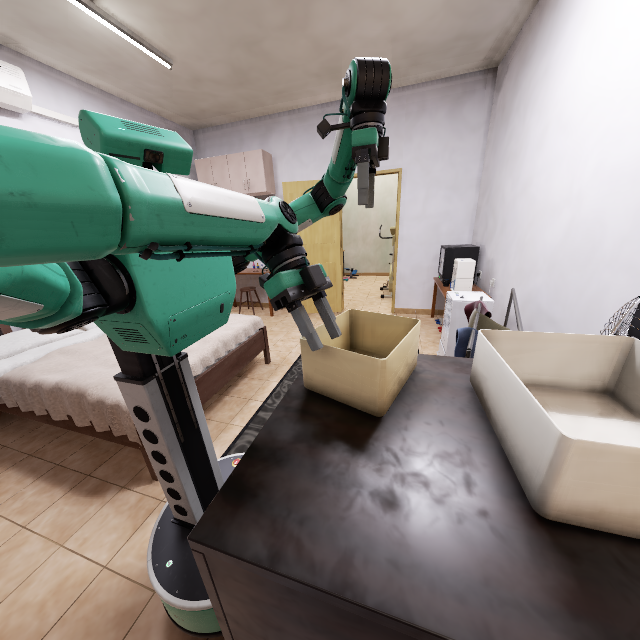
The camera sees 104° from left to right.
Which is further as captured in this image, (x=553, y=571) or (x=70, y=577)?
(x=70, y=577)

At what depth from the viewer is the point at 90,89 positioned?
273.0cm

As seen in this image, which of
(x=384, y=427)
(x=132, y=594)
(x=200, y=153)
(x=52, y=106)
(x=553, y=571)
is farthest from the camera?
(x=200, y=153)

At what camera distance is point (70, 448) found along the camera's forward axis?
1.770 meters

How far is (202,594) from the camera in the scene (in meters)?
0.817

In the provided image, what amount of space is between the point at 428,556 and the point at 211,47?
11.801ft

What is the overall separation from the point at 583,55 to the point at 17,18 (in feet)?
12.888

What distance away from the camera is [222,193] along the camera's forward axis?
0.921 ft

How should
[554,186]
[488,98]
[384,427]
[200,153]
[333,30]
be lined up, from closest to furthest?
[384,427] < [554,186] < [333,30] < [488,98] < [200,153]

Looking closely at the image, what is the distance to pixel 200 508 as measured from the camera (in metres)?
1.001

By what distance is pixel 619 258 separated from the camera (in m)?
1.122

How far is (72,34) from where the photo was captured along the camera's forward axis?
2061mm

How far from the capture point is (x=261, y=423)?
189.3 centimetres

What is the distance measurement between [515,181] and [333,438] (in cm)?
288.5

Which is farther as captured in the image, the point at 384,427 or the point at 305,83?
the point at 305,83

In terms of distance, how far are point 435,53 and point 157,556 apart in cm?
433.4

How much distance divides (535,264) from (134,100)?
15.451 feet

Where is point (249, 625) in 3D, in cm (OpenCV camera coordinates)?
(-8.3, 36.2, 29.4)

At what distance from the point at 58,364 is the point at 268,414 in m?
1.533

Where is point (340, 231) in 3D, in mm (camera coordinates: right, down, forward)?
(324, -1397, 3913)

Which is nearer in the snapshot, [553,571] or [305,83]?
[553,571]

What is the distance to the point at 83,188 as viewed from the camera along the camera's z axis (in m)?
0.163

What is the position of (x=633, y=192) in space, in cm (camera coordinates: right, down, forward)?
(135.5, -55.1, 107.2)
